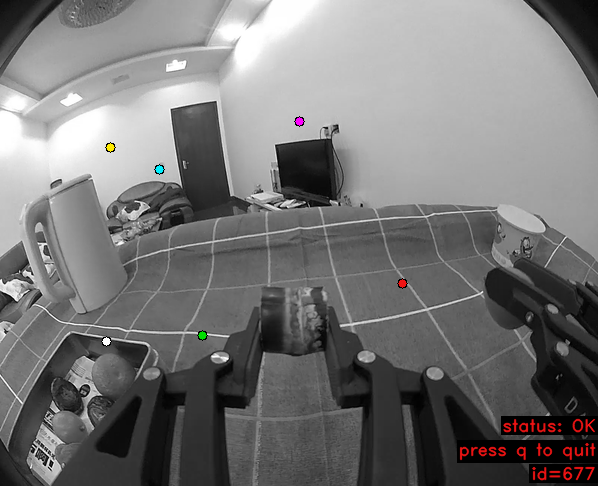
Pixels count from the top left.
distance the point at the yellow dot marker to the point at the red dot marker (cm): 446
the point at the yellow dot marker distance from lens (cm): 269
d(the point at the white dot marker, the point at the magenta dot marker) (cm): 209
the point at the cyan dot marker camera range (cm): 332
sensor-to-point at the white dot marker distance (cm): 15
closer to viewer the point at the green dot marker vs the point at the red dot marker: point at the green dot marker
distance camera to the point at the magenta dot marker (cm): 185
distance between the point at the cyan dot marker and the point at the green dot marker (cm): 412
